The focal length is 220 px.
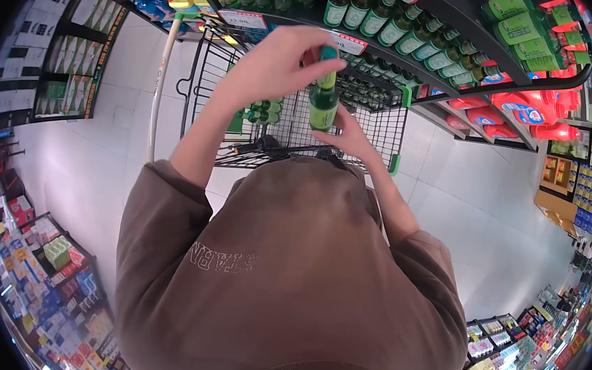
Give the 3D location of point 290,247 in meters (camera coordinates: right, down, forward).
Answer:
(-0.007, 0.078, 0.263)

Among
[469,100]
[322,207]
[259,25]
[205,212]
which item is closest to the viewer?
[205,212]

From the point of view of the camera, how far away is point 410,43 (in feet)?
1.289

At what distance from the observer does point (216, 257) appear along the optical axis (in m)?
0.227

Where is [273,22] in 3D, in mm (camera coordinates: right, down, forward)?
(-75, -509, 538)

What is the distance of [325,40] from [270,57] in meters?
0.074

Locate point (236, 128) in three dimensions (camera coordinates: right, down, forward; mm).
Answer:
(-244, -233, 847)

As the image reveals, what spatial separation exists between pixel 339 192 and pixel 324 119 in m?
0.144

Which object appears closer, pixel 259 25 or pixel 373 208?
pixel 373 208

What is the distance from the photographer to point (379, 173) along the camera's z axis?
41.3 centimetres

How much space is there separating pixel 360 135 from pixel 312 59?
0.690ft

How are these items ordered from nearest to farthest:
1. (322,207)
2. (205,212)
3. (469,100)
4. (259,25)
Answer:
(205,212)
(322,207)
(259,25)
(469,100)

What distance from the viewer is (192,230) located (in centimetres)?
25.4

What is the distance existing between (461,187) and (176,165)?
1815mm

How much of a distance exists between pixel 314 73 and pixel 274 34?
64 millimetres

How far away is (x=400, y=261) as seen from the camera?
0.324 m

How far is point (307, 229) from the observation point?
29.9 cm

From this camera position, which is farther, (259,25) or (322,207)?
(259,25)

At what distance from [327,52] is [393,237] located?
0.354 meters

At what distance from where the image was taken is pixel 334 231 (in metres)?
0.310

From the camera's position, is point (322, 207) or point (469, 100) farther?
point (469, 100)

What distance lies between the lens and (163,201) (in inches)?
9.20

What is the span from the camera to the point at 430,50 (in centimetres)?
38.5
